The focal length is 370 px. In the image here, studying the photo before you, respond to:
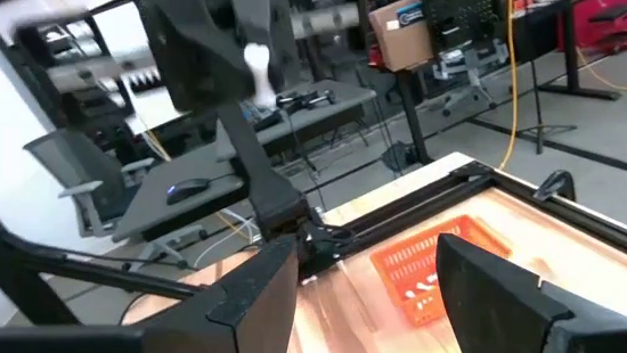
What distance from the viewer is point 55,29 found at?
190 mm

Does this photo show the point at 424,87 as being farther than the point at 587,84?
Yes

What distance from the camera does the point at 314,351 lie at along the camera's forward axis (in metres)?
0.472

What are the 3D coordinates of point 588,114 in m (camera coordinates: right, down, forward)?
(1.918, -0.434, 2.437)

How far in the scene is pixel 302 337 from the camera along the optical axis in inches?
19.68

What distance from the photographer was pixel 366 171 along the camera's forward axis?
9.567ft

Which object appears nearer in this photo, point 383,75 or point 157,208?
point 157,208

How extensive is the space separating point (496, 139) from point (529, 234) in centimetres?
236.6

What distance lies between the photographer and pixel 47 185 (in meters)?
2.962

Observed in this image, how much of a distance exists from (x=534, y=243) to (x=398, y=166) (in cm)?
232.1

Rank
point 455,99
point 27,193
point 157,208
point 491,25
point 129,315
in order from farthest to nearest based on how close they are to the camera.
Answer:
point 455,99 > point 27,193 > point 491,25 > point 157,208 > point 129,315

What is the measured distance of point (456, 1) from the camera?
2.004m

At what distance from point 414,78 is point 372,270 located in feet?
10.908

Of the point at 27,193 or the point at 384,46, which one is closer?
the point at 384,46

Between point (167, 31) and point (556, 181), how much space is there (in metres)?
0.574

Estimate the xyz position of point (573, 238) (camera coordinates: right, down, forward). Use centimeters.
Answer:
(34.8, 8.3, 46.5)

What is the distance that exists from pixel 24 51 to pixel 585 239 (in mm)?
581

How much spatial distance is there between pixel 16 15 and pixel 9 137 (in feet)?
3.075

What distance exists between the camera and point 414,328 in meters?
0.441

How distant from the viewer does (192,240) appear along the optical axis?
9.984 feet

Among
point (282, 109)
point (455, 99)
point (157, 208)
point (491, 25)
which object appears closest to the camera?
point (157, 208)

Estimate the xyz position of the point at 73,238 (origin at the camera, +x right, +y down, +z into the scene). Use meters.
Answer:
(-1.872, 0.488, 2.985)

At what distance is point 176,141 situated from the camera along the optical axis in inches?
121.90
